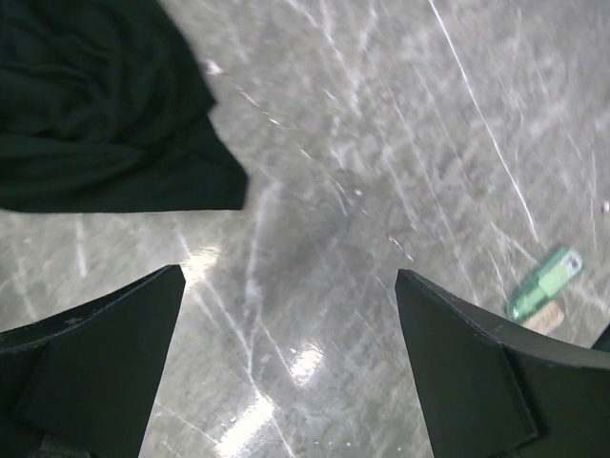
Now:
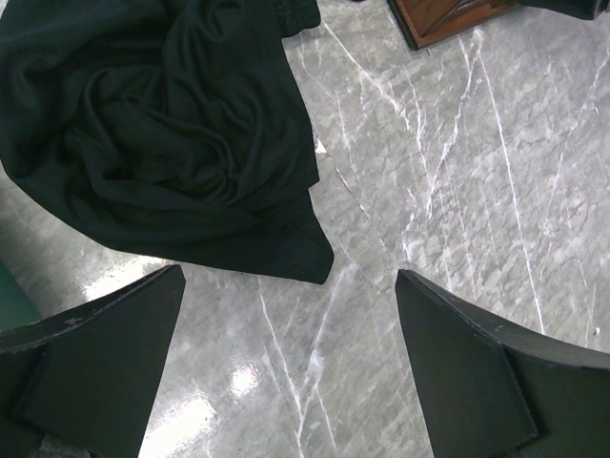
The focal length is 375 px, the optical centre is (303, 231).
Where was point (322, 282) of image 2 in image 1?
[241, 208]
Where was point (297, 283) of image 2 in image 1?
[216, 214]
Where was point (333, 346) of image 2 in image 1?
[269, 273]
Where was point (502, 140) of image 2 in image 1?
[435, 11]
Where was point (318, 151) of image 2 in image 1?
[213, 72]
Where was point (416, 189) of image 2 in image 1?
[336, 88]
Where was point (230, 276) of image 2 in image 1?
[142, 219]
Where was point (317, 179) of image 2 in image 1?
[213, 101]
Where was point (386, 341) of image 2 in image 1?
[332, 258]
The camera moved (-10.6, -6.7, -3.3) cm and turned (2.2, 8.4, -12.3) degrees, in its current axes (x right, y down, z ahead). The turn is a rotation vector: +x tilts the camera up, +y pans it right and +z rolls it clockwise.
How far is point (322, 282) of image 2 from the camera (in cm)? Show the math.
In image 1: (241, 208)
Lens distortion: small
Without the rotation = (241, 208) rotated by (-2.2, -8.4, 12.3) degrees = (188, 203)
Disparity in x = 188 − 322 = -134 px
Pixels from centre = 188 − 303 = -115 px
Depth = (focal length × move right − pixels from centre × move ahead) ÷ disparity = (375 × (-10.6) − (-115) × (-3.3)) ÷ (-134) = (-3975 − 379.5) ÷ (-134) = -4354.5 ÷ (-134) = 32.5 cm
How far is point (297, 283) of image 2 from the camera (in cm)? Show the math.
In image 1: (216, 214)
Lens distortion: small
Without the rotation = (216, 214) rotated by (-2.2, -8.4, 12.3) degrees = (161, 203)
Disparity in x = 161 − 297 = -136 px
Pixels from centre = 161 − 303 = -142 px
Depth = (focal length × move right − pixels from centre × move ahead) ÷ disparity = (375 × (-10.6) − (-142) × (-3.3)) ÷ (-136) = (-3975 − 468.6) ÷ (-136) = -4443.6 ÷ (-136) = 32.7 cm
